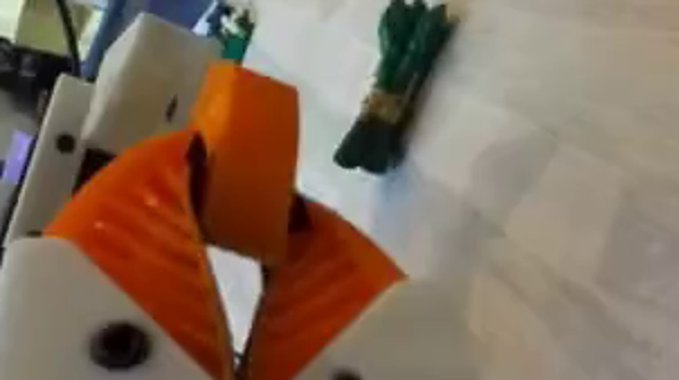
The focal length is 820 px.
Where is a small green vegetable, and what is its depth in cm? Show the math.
Location: (390, 84)
Edge pixels: (367, 171), (424, 0)
Span in pixels = √((424 − 367)² + (171 − 0)²) = 180 px
Real span ≈ 9.6 cm
Distance = focal length × real span / span in pixels = 820 × 9.6 / 180 = 43.7 cm
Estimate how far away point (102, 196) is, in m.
0.17
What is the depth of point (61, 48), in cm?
260.9
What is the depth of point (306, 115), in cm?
58.8
